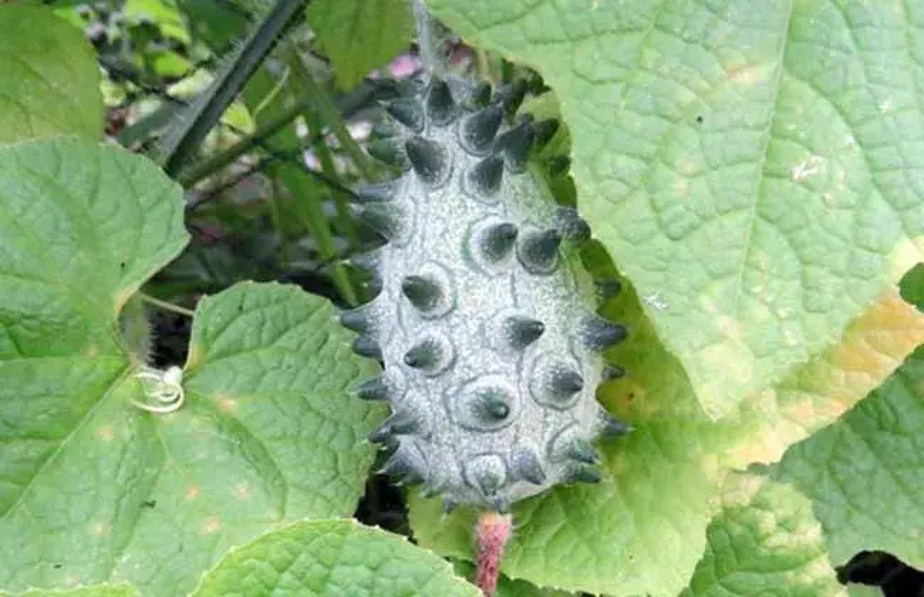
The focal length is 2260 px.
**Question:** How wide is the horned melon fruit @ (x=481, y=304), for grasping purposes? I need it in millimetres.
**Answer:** 61

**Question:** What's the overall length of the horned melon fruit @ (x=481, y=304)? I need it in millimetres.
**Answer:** 105

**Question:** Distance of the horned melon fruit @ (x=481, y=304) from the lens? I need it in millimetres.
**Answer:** 543

